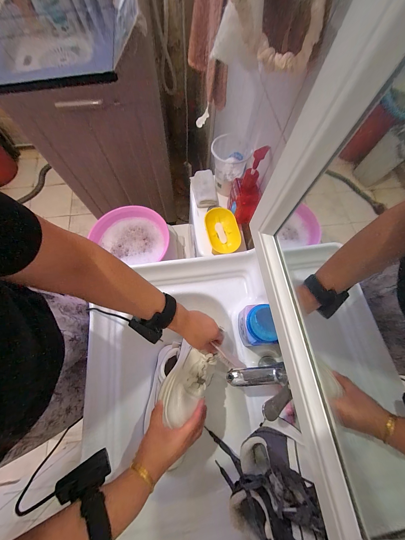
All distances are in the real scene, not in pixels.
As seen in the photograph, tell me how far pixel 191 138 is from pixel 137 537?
1.514 metres

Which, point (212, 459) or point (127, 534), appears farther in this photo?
point (212, 459)

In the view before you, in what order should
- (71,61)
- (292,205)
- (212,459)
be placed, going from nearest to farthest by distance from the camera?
(292,205)
(212,459)
(71,61)

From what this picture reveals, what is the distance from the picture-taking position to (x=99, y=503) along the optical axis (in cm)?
27.7

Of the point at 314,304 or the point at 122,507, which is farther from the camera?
the point at 314,304

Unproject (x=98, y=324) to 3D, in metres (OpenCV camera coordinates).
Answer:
(-0.260, 0.135, 0.500)

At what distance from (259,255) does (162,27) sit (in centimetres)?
121.3

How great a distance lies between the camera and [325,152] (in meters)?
0.138

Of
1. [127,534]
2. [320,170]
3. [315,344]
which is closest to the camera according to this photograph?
[320,170]

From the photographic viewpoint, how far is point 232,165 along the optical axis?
1.915 feet

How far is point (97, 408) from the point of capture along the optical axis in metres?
0.439

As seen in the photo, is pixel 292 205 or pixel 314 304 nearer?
pixel 292 205

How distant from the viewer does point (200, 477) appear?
45.7cm

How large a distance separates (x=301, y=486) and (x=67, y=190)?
2.101 meters

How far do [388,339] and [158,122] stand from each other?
3.783ft

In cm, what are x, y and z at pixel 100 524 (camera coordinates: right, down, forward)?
(-13.4, 33.7, 26.6)

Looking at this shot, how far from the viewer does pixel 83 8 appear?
3.797 ft

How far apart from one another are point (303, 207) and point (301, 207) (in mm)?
14

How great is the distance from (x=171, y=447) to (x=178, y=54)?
1.684 m

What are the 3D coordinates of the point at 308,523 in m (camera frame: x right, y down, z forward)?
(0.151, 0.362, 0.287)

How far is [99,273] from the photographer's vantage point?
0.997 ft

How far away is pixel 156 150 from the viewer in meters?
1.036

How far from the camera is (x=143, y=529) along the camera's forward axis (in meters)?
0.396
